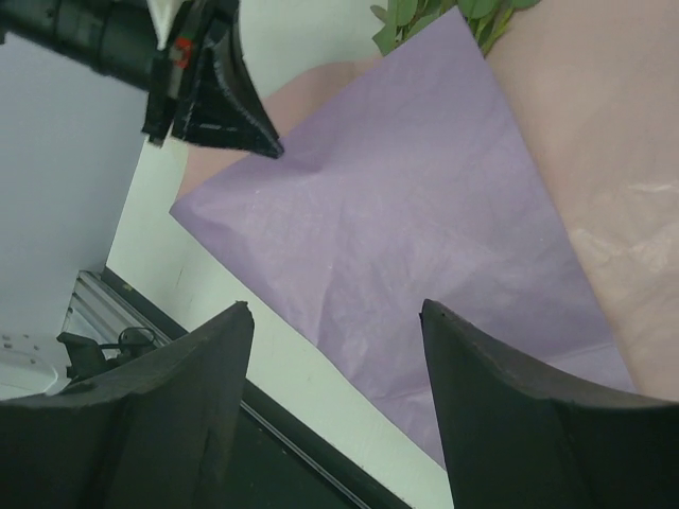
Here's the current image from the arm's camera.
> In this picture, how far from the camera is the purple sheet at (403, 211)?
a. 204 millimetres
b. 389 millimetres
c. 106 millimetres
b.
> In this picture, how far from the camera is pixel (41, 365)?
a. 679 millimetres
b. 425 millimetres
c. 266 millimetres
b.
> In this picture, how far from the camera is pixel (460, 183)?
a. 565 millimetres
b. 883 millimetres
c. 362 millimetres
c.
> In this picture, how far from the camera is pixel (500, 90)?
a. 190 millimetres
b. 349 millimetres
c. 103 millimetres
b.
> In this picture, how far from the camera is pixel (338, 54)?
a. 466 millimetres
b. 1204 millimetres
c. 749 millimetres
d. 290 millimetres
a.
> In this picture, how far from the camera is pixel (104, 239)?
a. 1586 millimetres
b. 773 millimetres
b.
